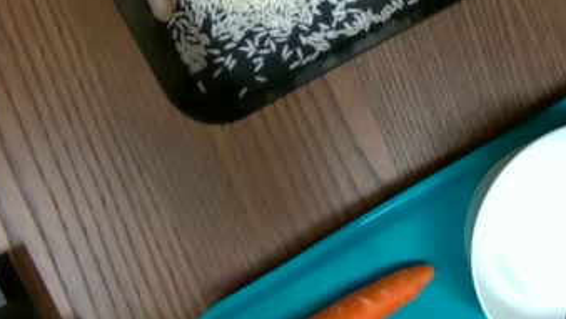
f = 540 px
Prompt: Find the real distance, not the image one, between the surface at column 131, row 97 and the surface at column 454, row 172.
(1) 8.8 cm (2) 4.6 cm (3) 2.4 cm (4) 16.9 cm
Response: (4) 16.9 cm

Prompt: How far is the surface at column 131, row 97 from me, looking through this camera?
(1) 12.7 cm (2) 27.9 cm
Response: (2) 27.9 cm

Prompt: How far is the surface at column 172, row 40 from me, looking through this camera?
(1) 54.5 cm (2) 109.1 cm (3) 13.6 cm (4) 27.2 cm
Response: (4) 27.2 cm

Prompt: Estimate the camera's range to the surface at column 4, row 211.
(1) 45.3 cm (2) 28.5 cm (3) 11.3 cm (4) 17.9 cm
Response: (2) 28.5 cm

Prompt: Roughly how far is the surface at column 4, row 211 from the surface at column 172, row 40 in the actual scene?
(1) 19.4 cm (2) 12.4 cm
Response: (2) 12.4 cm

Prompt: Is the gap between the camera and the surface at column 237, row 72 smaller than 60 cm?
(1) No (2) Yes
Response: (2) Yes

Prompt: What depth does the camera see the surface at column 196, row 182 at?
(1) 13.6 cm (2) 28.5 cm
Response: (2) 28.5 cm

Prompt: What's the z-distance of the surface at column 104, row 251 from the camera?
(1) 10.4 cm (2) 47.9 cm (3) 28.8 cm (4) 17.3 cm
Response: (3) 28.8 cm

